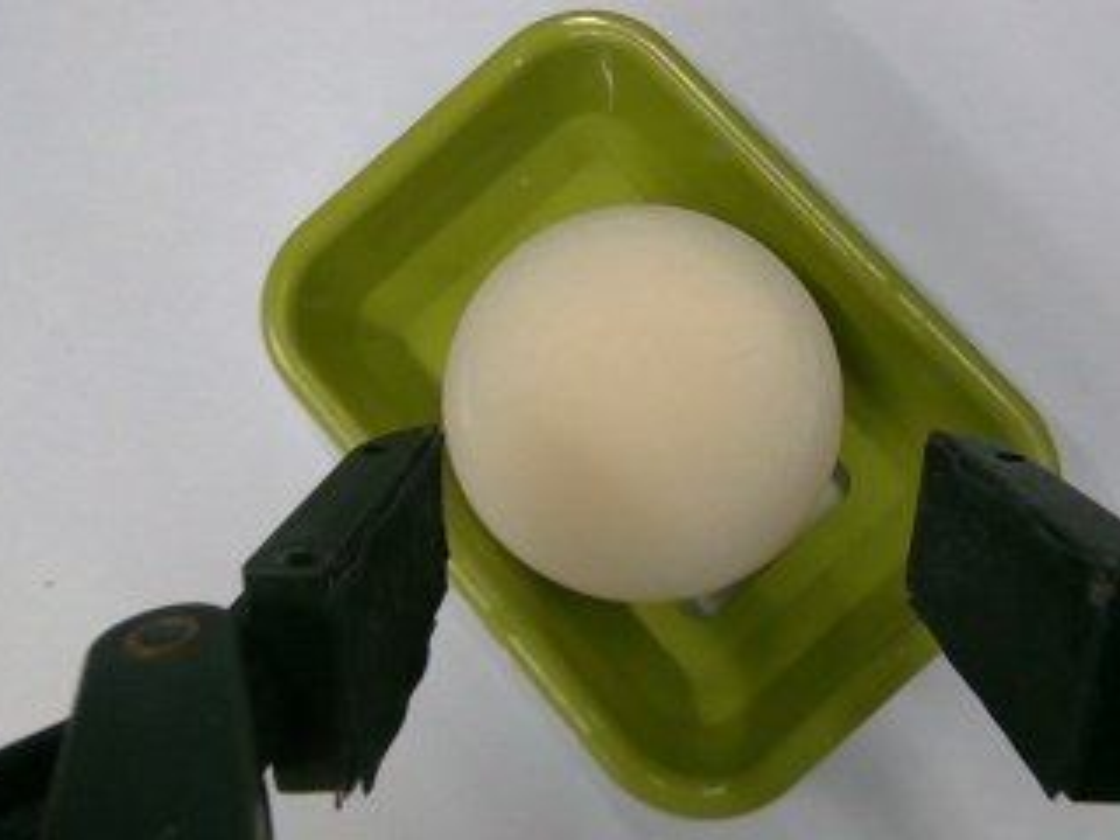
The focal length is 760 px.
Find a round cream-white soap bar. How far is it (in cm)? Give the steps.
Pixel: (645, 390)
Opposite edges: (446, 404), (841, 404)
Span in the image = 841 - 446 = 395 px
Actual span ≈ 6.3 cm
Depth = focal length · actual span / span in the image = 760 · 6.3 / 395 = 12.1 cm
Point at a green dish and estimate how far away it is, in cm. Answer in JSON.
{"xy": [712, 705], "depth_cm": 14.3}
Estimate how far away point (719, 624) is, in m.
0.150
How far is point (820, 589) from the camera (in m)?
0.146
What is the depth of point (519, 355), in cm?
12.0
